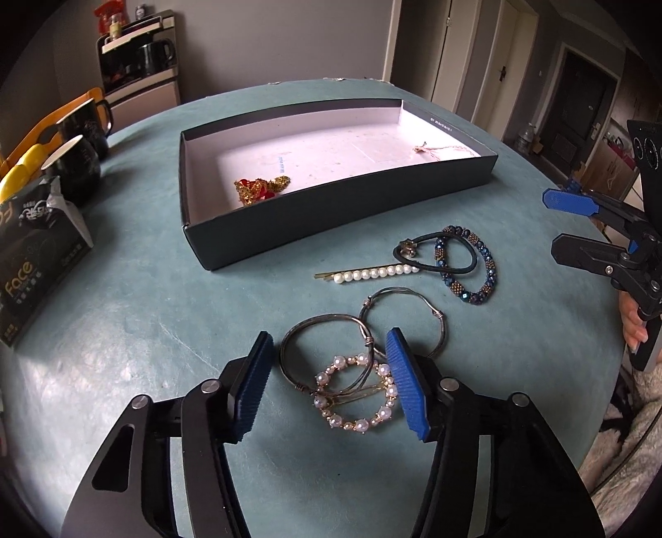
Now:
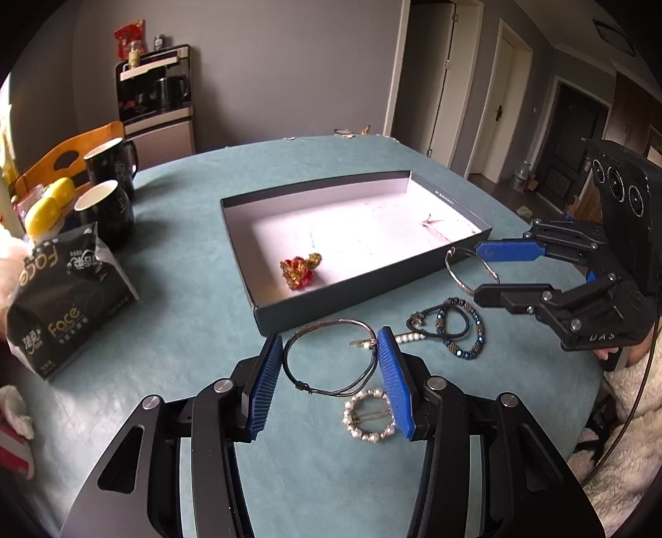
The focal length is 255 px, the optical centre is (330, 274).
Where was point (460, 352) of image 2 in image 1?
[467, 295]
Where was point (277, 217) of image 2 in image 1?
[245, 147]
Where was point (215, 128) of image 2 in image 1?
[202, 87]
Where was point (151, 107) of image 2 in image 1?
[137, 75]
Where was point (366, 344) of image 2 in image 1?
[337, 277]
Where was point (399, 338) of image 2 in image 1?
[384, 271]
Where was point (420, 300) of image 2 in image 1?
[412, 226]
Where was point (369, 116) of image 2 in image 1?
[366, 70]
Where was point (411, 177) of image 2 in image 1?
[402, 106]
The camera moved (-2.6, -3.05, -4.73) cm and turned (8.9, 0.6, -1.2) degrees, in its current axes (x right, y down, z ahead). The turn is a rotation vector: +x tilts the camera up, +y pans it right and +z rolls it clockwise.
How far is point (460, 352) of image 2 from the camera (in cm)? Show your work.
Same point in image 1: (467, 295)
Lens distortion: too large to triangulate
Estimated depth ≈ 19.2 cm
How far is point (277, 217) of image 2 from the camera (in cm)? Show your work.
Same point in image 1: (245, 147)
Lens distortion: too large to triangulate
Estimated depth ≈ 31.3 cm
